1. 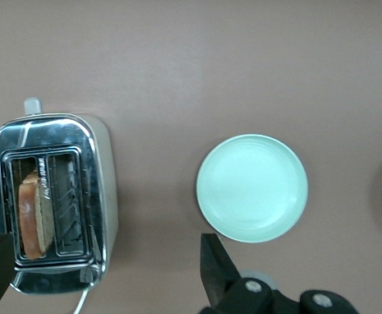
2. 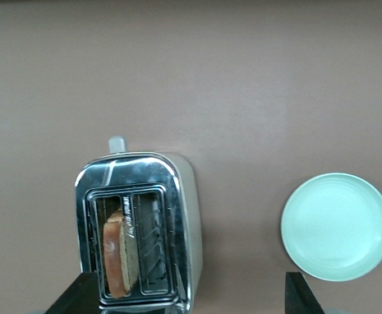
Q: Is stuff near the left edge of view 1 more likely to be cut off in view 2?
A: No.
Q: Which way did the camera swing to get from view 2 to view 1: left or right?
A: Right.
